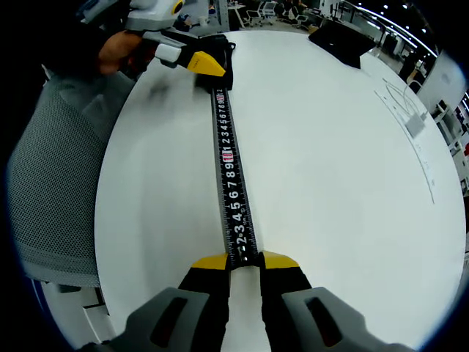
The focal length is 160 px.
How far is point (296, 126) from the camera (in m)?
0.176
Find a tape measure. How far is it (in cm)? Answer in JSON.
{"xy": [238, 230], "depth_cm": 11.7}
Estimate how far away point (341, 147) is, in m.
0.163
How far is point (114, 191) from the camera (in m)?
0.155
